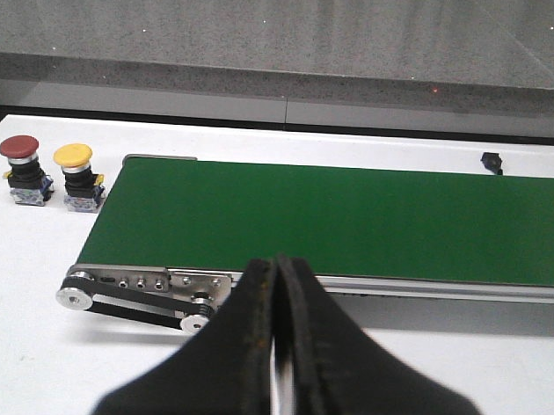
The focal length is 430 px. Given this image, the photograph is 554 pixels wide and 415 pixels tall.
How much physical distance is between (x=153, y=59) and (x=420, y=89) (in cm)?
37.4

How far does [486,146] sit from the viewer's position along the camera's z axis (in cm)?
64.5

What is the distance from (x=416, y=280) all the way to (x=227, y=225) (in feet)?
0.566

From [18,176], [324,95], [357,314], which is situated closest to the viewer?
[357,314]

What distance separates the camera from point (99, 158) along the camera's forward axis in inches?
22.80

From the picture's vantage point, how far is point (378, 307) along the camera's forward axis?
0.428 m

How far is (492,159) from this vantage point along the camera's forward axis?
0.600 m

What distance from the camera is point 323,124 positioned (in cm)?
65.0

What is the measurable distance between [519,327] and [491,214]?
109 millimetres

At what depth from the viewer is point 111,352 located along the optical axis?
378 mm

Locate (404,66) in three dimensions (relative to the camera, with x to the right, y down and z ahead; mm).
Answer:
(184, -203, 615)

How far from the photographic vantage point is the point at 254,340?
3.07 inches

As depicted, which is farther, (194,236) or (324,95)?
(324,95)

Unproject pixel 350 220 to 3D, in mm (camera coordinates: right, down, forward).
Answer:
(70, 12, 415)

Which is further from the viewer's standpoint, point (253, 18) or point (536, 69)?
point (253, 18)

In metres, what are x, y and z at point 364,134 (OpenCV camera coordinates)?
(0.134, -0.111, 0.656)

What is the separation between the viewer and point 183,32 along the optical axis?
0.673m

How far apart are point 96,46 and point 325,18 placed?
39.1 cm

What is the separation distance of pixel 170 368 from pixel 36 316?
39.4cm

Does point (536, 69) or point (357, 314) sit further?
point (536, 69)

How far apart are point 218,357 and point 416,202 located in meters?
0.397

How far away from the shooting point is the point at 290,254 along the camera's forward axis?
0.379 m

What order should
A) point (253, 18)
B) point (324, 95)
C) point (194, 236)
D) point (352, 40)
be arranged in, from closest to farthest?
point (194, 236) < point (324, 95) < point (352, 40) < point (253, 18)
